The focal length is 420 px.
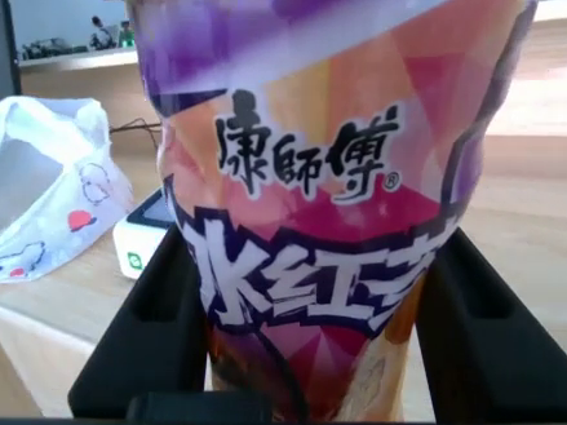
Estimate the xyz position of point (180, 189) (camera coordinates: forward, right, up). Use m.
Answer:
(0.071, -0.018, 0.004)

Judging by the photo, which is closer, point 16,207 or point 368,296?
point 368,296

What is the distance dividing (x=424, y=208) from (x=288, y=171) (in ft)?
0.080

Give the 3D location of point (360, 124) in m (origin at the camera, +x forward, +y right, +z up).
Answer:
(0.059, 0.011, 0.012)

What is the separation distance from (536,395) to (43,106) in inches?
26.10

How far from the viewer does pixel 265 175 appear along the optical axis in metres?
0.063

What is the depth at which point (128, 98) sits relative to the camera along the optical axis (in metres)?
0.888

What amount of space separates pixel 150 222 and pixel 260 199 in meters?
0.338

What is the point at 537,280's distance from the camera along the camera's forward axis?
329mm

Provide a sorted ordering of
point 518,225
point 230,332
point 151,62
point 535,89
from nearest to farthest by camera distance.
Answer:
point 151,62
point 230,332
point 518,225
point 535,89

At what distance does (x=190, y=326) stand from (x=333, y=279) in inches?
1.16

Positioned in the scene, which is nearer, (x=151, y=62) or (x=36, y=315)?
(x=151, y=62)

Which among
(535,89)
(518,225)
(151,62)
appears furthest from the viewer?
(535,89)

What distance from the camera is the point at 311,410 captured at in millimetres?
91

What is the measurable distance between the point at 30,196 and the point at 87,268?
0.793ft

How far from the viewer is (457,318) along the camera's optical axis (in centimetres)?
8.0

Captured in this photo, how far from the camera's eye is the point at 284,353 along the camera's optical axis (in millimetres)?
82

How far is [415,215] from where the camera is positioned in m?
0.069

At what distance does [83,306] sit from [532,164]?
51.1 cm

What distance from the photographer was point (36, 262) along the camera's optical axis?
0.450 m

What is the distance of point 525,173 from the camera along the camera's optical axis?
0.472 m

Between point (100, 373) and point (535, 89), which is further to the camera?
point (535, 89)

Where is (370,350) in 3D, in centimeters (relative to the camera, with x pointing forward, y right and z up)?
(8.5, 1.7, -2.8)
